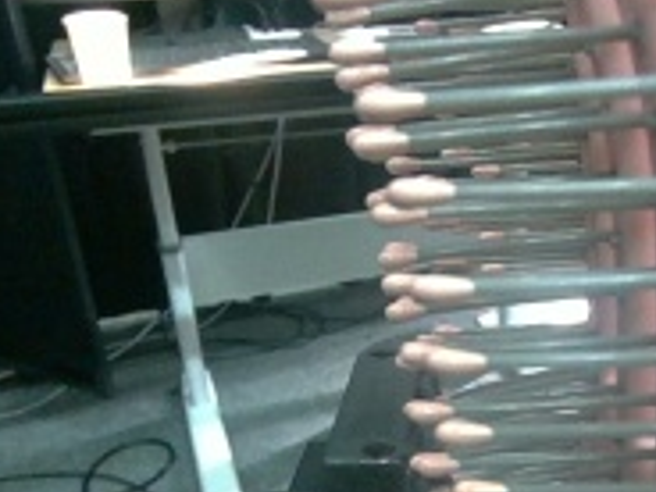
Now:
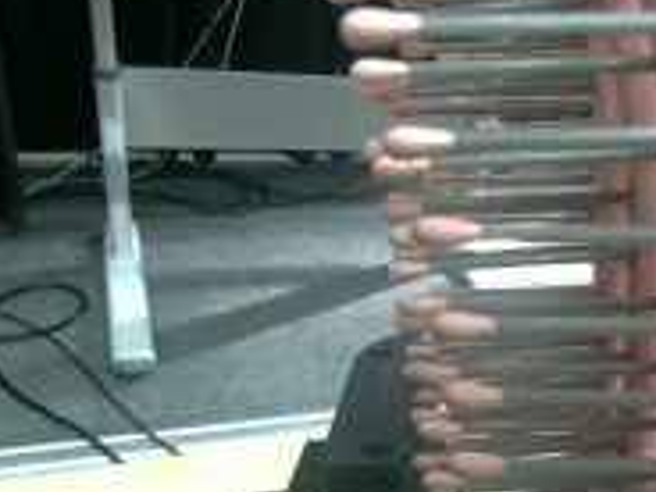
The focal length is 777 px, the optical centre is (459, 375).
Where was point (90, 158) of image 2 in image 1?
[162, 317]
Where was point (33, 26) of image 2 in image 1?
[101, 213]
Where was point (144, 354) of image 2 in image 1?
out of view
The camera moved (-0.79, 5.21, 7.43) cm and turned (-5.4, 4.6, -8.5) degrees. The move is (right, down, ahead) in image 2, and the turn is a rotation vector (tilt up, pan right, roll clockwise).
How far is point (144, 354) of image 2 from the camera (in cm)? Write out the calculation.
Same point in image 1: out of view, so can't triangulate
Depth by eye ≈ 129.0 cm
